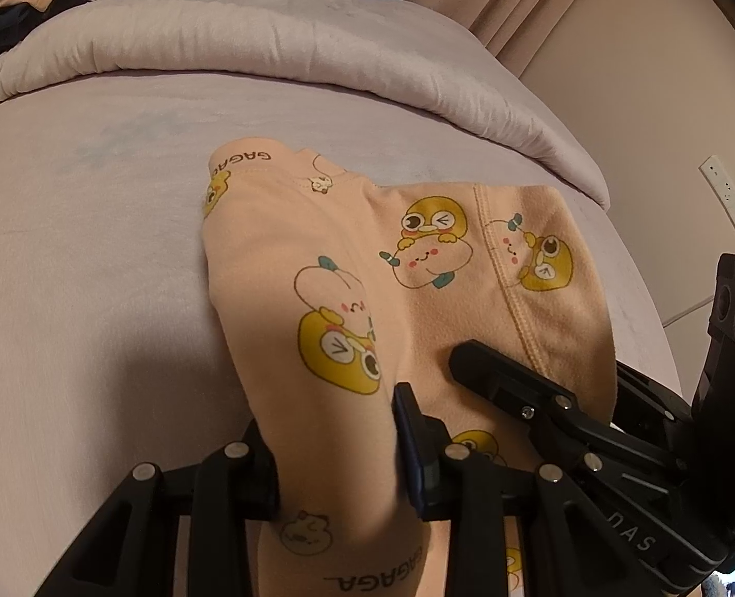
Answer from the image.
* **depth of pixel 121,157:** 144mm
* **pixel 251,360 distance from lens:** 89mm
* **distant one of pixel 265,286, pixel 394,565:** pixel 265,286
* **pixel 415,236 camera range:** 185mm
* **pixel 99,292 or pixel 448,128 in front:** pixel 99,292
